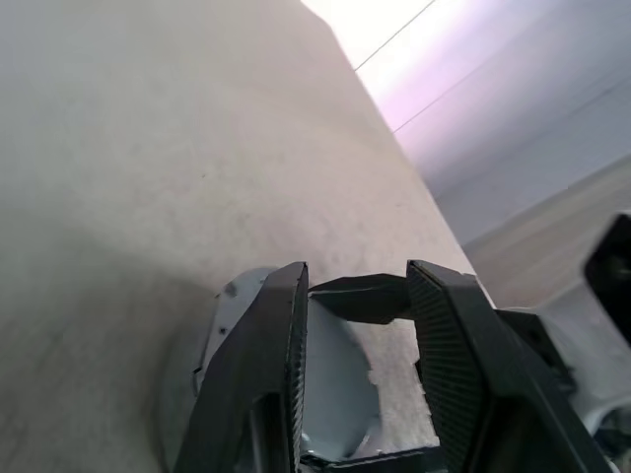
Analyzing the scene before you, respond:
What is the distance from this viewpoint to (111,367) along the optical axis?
0.132 m

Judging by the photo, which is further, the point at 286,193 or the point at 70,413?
the point at 286,193

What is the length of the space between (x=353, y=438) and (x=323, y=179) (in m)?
0.254

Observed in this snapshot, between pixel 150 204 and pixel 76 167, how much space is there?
3.4 cm

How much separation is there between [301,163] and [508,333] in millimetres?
278

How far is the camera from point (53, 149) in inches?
6.32

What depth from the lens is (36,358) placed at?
11.8 centimetres

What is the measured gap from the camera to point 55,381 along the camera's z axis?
11.8cm

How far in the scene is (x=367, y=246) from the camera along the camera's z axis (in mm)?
336

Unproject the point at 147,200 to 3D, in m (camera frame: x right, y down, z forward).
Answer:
(-0.080, -0.019, 0.184)

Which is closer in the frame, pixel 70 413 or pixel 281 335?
pixel 281 335

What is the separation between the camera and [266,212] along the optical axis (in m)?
0.252

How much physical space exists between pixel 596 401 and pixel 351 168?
31.1 cm

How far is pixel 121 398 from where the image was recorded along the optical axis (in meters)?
0.128

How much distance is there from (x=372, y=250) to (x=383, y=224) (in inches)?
2.49

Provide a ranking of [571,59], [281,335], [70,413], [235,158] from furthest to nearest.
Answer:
[571,59], [235,158], [70,413], [281,335]

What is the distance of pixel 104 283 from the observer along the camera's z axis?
0.480 ft

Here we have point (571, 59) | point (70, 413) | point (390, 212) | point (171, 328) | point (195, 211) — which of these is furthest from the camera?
point (571, 59)

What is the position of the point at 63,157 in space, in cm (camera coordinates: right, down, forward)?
(-10.6, -3.5, 16.2)

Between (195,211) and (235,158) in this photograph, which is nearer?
(195,211)

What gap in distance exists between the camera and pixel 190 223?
19.8 centimetres

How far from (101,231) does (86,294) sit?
0.030m

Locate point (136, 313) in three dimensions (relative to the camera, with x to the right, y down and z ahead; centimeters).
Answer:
(-6.9, 2.9, 14.9)
